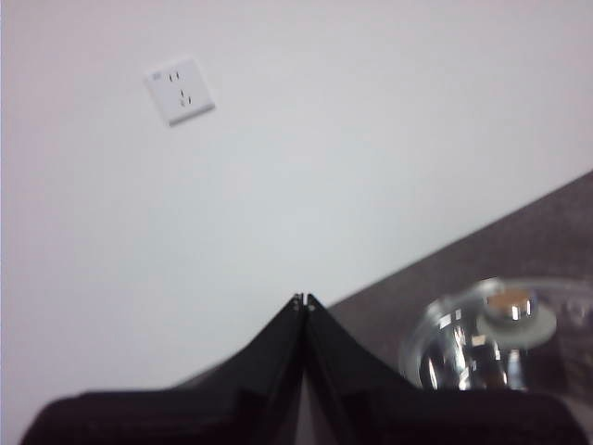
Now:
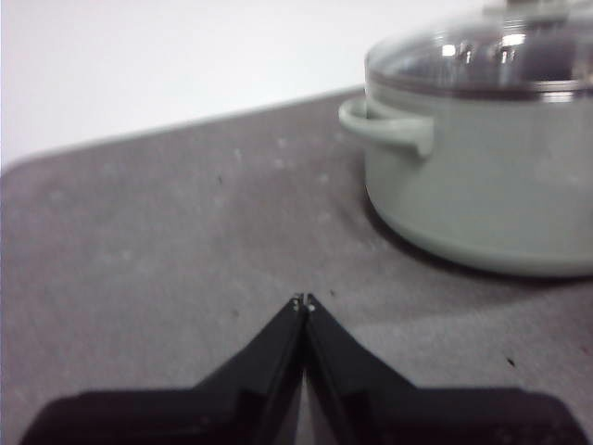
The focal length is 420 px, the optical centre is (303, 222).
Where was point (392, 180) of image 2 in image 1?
out of view
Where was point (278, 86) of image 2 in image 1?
hidden
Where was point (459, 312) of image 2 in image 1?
out of view
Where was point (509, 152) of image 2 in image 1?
out of view
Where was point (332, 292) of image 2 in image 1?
out of view
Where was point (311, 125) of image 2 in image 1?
hidden
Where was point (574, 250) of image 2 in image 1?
out of view
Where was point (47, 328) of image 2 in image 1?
out of view
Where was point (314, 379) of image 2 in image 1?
on the gripper
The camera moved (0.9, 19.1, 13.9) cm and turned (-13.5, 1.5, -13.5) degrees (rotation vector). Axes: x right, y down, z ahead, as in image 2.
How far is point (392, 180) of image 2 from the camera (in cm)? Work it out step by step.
Same point in image 1: out of view, so can't triangulate
Depth ≈ 31.0 cm
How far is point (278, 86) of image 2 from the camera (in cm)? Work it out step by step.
Same point in image 1: hidden, so can't triangulate
Depth ≈ 75.9 cm
